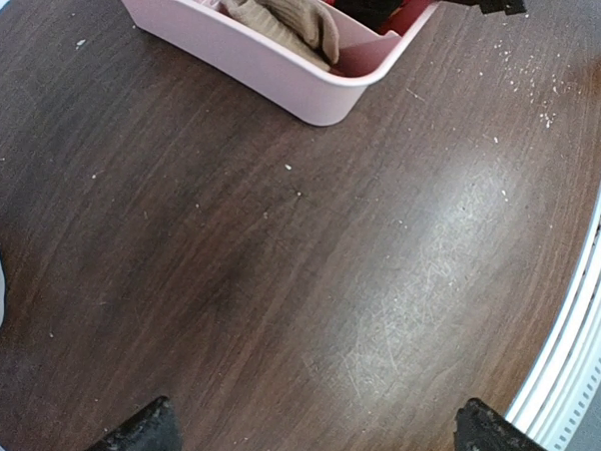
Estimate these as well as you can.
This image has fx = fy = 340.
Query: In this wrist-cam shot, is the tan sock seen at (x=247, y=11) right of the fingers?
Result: No
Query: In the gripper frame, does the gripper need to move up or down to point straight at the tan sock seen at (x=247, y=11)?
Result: up
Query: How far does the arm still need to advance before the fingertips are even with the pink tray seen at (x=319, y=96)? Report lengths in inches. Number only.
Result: 5.7
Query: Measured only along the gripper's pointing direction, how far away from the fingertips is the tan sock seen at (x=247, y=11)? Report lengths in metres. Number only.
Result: 0.139
